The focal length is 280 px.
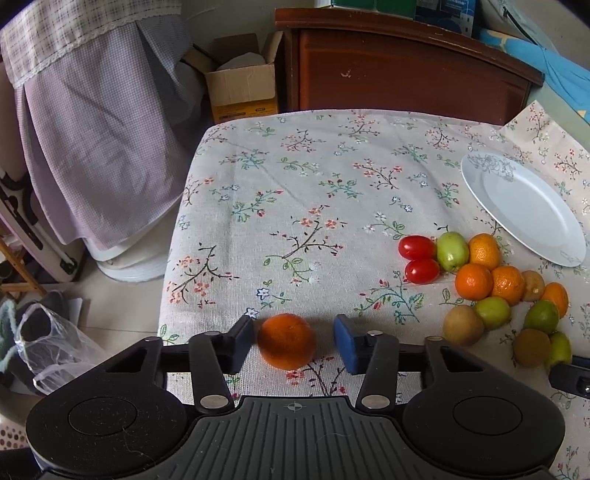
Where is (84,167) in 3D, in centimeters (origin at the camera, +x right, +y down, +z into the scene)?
(-36.4, -15.2, 35.3)

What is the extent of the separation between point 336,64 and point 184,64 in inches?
10.65

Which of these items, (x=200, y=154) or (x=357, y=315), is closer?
(x=357, y=315)

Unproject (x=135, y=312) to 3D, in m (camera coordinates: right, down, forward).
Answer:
(-0.356, 0.127, 0.528)

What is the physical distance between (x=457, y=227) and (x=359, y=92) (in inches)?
9.70

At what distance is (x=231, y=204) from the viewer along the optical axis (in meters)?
0.246

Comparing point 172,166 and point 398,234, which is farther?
point 172,166

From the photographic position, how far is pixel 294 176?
273mm

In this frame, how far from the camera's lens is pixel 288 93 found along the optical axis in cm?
36.9

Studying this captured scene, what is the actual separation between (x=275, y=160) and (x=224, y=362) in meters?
0.242

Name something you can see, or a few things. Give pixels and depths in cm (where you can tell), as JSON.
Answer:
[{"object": "lone orange", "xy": [287, 345], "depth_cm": 13.8}, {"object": "cardboard box", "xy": [240, 85], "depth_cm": 42.1}, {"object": "plastic bag", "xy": [51, 350]}, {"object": "brown wooden cabinet", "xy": [398, 70], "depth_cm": 31.2}]

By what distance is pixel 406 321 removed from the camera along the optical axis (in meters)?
0.171

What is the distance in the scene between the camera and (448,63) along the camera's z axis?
295mm

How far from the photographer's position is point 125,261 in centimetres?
53.5

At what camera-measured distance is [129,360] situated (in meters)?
0.078

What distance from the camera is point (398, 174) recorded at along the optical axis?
10.83 inches

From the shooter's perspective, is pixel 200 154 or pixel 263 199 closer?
pixel 263 199
